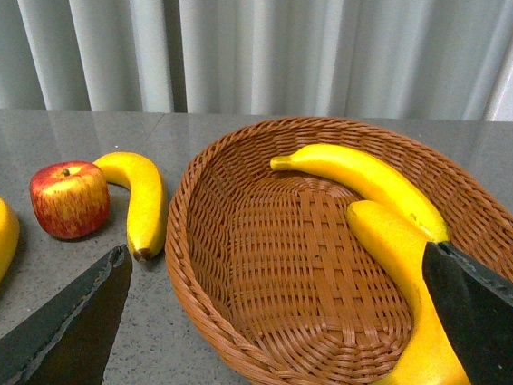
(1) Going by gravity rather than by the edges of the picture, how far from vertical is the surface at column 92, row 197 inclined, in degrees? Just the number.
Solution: 16
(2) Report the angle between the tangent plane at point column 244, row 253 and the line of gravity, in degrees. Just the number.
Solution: 85
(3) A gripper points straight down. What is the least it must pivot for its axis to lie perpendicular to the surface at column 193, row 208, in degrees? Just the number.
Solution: 69
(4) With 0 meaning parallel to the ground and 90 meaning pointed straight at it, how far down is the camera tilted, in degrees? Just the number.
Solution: 33
